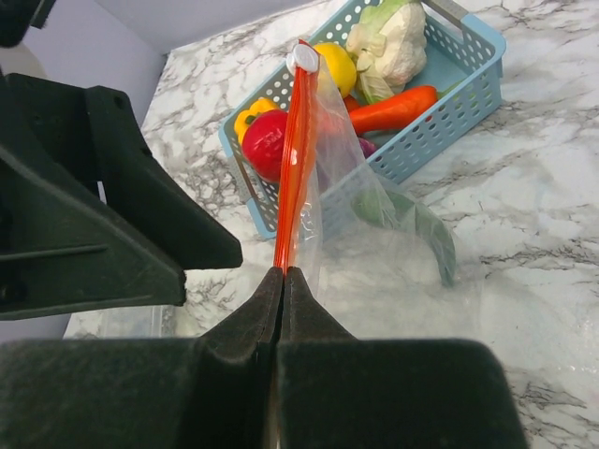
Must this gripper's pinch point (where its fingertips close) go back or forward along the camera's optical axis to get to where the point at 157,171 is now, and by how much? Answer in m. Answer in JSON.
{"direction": "forward", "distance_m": 0.042}

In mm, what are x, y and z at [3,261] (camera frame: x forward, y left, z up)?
(138, 114, -13)

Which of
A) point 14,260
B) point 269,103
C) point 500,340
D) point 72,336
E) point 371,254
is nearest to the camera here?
point 14,260

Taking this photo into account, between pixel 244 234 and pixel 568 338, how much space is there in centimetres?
39.2

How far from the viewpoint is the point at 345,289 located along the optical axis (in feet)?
1.378

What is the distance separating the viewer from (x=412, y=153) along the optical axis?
375mm

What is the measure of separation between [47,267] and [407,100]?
34.9cm

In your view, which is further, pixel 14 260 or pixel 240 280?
pixel 240 280

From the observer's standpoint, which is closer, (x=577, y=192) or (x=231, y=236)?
(x=231, y=236)

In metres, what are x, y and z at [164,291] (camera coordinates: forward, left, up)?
(0.137, 0.051, -0.024)

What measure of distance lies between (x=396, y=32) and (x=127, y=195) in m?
0.325

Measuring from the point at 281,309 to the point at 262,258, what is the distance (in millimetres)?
406

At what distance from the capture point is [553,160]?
13.55 inches

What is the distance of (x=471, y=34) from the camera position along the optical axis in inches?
13.65

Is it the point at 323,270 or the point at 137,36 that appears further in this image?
the point at 137,36

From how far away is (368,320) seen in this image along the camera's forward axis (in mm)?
395

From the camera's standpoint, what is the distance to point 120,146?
0.614ft

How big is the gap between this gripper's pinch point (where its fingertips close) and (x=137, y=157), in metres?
0.104

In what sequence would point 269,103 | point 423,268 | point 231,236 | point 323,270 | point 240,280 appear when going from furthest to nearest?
point 240,280
point 269,103
point 323,270
point 423,268
point 231,236

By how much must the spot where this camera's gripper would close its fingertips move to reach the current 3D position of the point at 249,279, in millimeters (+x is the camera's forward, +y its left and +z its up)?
(354, 66, -52)

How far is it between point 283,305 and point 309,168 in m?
0.071

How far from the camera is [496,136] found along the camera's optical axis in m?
0.381

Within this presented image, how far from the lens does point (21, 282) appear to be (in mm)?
148

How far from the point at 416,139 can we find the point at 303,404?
360 millimetres

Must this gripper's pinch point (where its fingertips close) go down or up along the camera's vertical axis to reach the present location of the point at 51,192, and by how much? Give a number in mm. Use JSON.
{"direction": "up", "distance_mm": 32}

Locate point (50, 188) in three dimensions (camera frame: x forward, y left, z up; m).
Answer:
(0.132, 0.092, 0.014)

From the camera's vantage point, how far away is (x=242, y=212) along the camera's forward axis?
1.804ft
